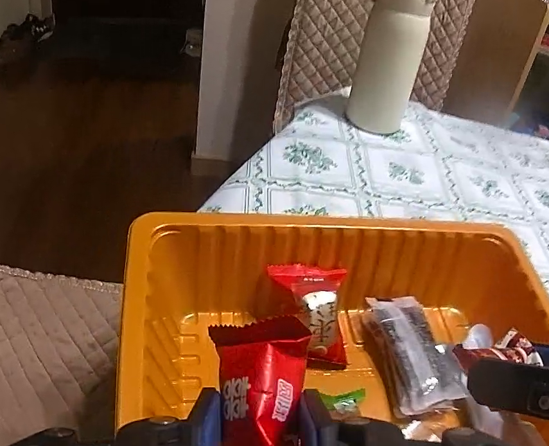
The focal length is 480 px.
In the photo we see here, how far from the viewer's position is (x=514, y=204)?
0.482 m

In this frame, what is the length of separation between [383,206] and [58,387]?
1.579 ft

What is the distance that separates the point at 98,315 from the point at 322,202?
423 millimetres

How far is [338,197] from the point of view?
43.5 centimetres

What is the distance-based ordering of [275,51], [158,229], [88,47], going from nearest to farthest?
[158,229] < [275,51] < [88,47]

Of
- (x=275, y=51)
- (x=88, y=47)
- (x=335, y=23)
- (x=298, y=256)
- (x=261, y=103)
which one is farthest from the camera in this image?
(x=88, y=47)

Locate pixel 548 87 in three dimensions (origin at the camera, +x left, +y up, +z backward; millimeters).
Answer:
(-895, 471, -1348)

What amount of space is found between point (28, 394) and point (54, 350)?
78 millimetres

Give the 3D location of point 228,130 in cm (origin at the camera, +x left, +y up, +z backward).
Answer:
(14.7, 30.3, -154.4)

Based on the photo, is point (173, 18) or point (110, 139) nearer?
point (110, 139)

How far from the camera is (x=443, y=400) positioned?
27.0 centimetres

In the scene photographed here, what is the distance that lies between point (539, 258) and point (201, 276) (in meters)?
0.331

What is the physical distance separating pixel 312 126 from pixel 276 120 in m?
0.725

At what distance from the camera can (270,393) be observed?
0.438ft

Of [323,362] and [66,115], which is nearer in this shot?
[323,362]

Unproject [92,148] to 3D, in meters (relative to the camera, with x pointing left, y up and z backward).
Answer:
(0.675, 0.290, -1.689)

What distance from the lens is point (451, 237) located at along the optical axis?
0.319m

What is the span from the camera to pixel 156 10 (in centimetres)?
263.8

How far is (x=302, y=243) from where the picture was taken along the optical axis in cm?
30.1

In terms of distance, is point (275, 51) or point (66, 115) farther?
point (66, 115)

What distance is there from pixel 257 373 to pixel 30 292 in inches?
26.62

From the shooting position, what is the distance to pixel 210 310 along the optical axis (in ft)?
1.034

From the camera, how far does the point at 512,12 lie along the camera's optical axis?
3.211 ft
